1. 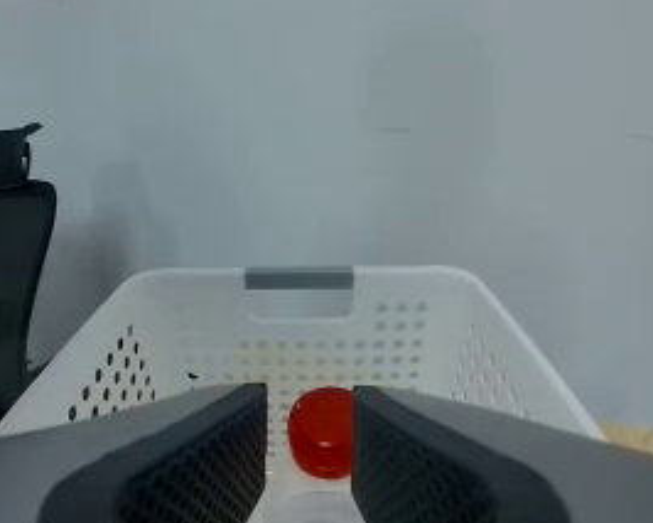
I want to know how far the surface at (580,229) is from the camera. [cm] Depth: 59 centimetres.
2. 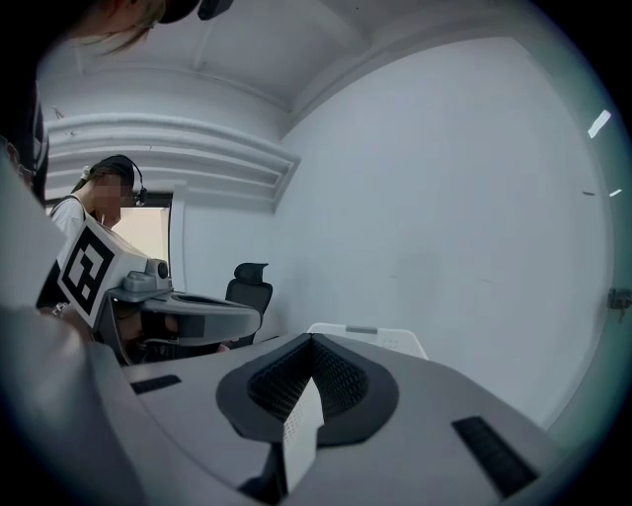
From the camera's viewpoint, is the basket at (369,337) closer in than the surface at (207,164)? yes
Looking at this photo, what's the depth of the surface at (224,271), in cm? I'd estimate 131 centimetres.
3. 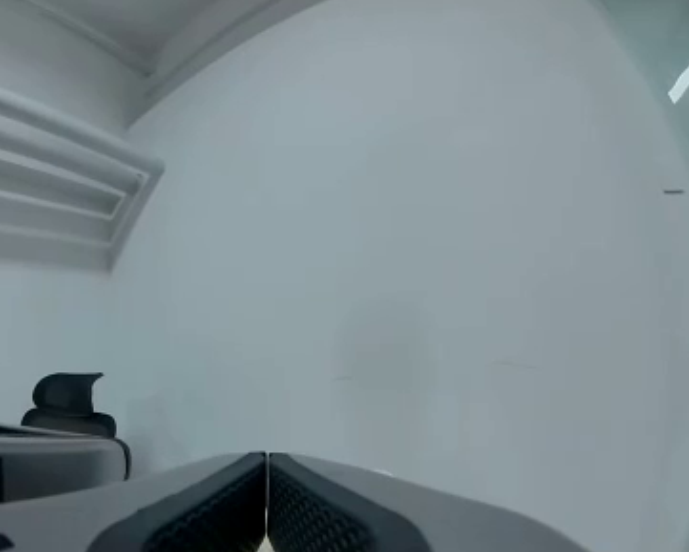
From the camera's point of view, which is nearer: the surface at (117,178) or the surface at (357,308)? The surface at (357,308), it seems.
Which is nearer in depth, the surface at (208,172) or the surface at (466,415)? The surface at (466,415), I think.
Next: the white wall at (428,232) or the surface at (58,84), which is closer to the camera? The white wall at (428,232) sits closer.
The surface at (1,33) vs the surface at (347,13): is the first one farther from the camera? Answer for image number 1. yes
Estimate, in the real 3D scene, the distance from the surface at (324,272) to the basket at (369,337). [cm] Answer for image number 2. About 77 centimetres.
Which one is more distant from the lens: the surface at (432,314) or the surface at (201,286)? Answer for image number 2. The surface at (201,286) is further.
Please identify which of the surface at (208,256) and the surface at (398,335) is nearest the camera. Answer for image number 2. The surface at (398,335), I think.
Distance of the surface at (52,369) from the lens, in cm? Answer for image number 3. It's about 86 centimetres away.
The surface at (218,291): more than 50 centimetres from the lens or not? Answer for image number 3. yes
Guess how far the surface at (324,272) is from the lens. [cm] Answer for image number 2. The depth is 111 centimetres.
